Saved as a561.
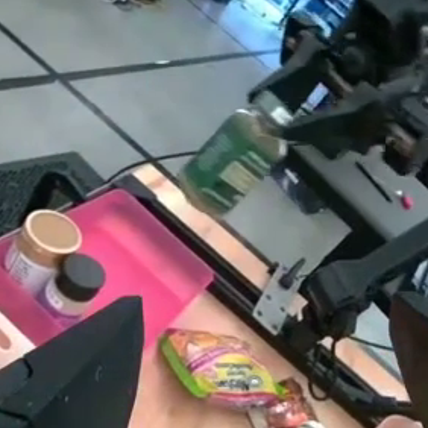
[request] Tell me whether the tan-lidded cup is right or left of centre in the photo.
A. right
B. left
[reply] B. left
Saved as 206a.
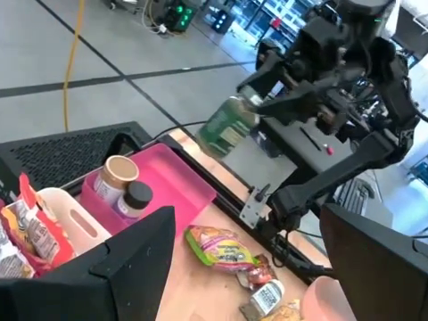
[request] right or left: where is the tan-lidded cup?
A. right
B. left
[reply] B. left
